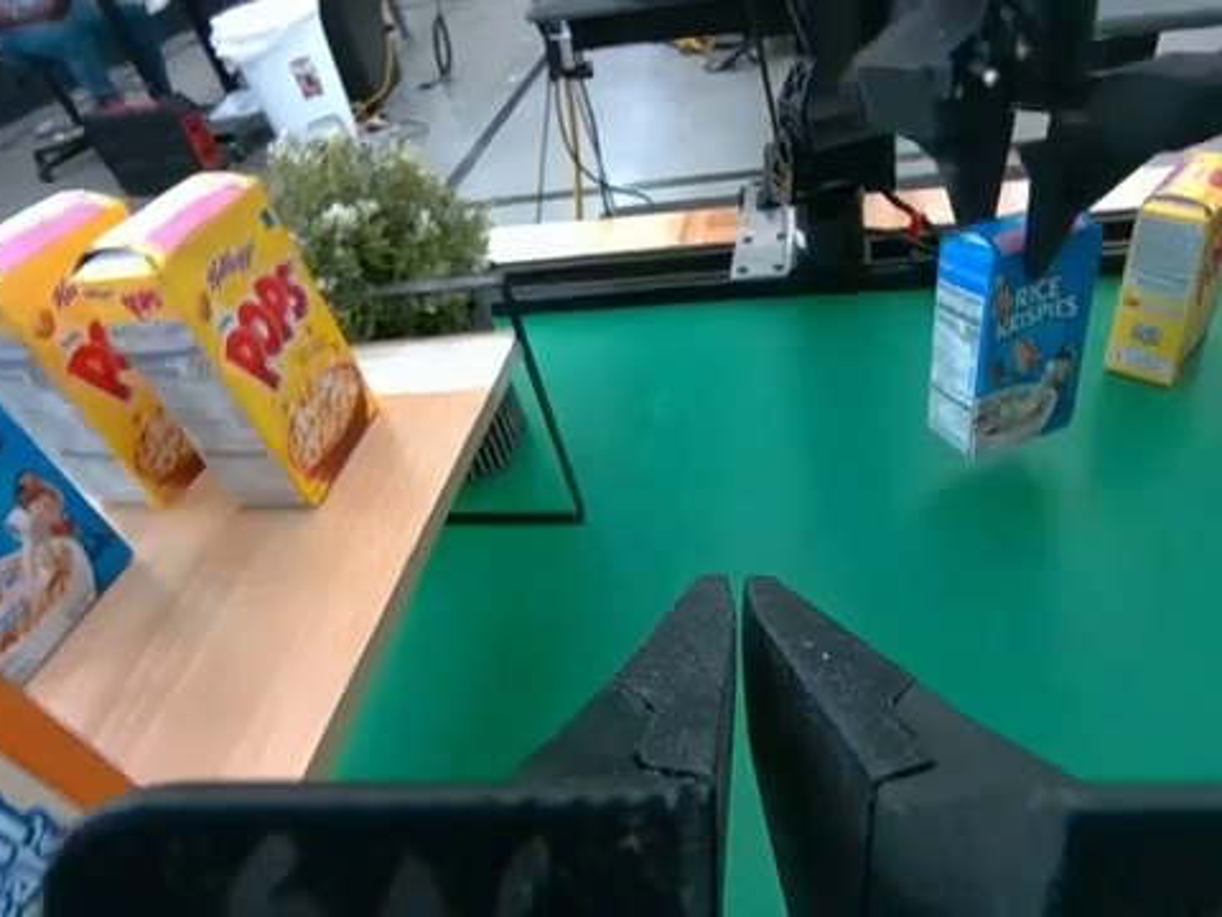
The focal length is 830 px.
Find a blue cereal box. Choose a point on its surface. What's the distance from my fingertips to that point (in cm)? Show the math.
Where the fingertips would meet: at (738, 610), depth ~ 11.0 cm
Blue cereal box: at (1014, 317), depth ~ 42.4 cm
Forward = object depth - fingertip depth = 42.4 - 11.0 = 31.4 cm
Right of the fingertips ~ 17.2 cm
Down from the fingertips ~ -9.6 cm
Distance = sqrt(forward**2 + right**2 + down**2) = sqrt(31.4**2 + 17.2**2 + (-9.6)**2) = 37.1 cm
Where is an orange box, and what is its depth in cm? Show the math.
Position in the image: (227, 332)
Edges: (148, 205), (332, 480)
Span in pixels = sqrt((332 - 148)**2 + (480 - 205)**2) = 331 px
True span ~ 13.0 cm
Distance = focal length * true span / span in pixels = 830 * 13.0 / 331 = 32.6 cm
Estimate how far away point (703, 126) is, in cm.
313.9
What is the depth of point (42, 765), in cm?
18.2
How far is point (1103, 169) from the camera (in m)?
0.363
